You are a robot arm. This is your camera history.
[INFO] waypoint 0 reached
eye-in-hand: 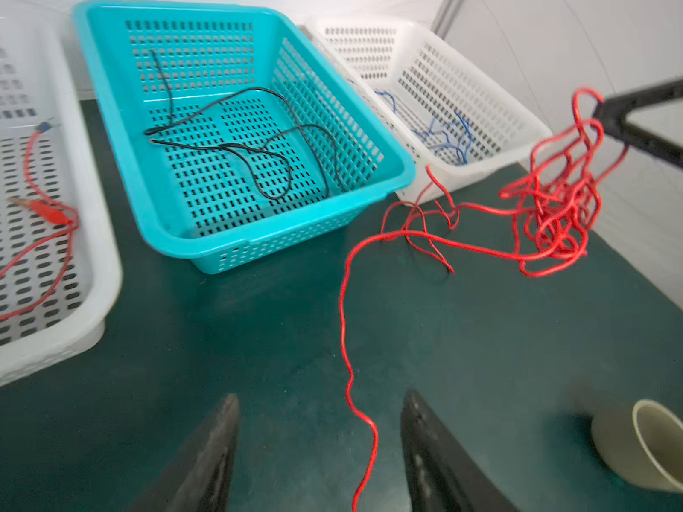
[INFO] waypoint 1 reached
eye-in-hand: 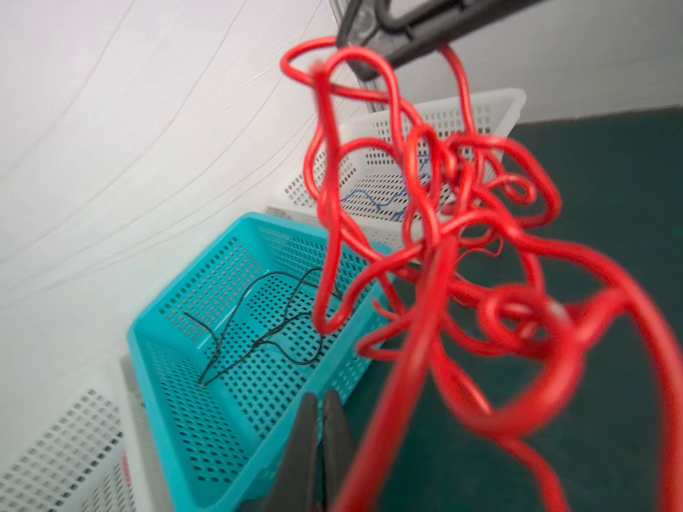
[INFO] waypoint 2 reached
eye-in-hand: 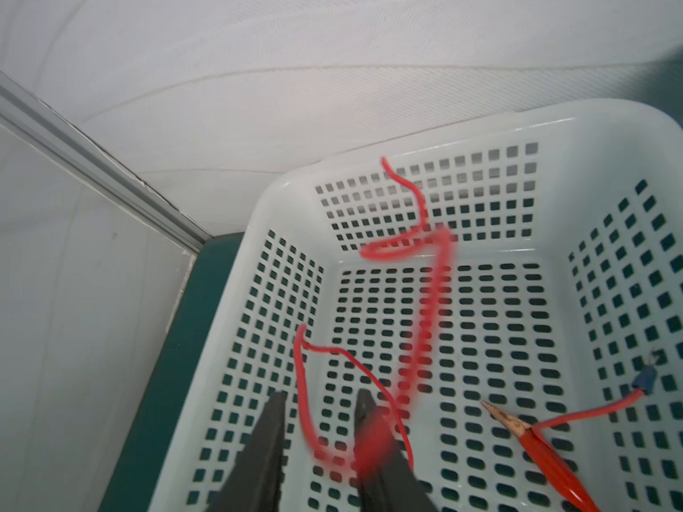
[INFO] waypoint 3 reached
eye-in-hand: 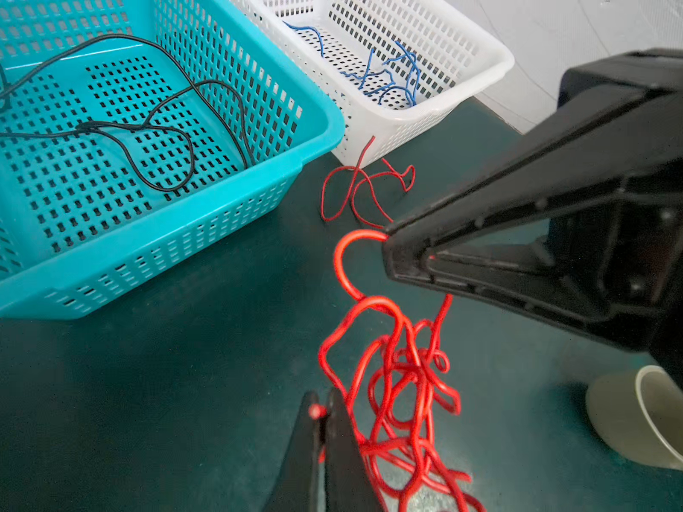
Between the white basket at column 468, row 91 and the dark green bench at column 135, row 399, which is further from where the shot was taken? white basket
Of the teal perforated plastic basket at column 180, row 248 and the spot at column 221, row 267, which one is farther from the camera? spot at column 221, row 267
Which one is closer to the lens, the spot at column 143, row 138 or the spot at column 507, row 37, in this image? spot at column 143, row 138
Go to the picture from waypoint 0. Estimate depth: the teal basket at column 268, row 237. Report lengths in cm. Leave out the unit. 21.2
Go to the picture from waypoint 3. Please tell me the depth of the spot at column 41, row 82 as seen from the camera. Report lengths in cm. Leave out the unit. 27.1
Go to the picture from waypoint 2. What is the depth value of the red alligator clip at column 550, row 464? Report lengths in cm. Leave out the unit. 17.6
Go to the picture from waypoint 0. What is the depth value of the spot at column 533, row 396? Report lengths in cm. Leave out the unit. 33.4
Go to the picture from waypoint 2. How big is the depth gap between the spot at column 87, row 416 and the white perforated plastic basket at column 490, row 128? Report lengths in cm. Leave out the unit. 12.6
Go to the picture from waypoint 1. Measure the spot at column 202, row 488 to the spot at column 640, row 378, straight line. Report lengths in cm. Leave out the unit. 34.3
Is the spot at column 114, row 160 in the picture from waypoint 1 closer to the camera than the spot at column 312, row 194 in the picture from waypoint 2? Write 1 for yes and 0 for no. 0
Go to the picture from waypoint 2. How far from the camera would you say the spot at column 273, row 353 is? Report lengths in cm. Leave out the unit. 23.5
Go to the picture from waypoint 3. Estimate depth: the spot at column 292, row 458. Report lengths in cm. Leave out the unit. 6.5
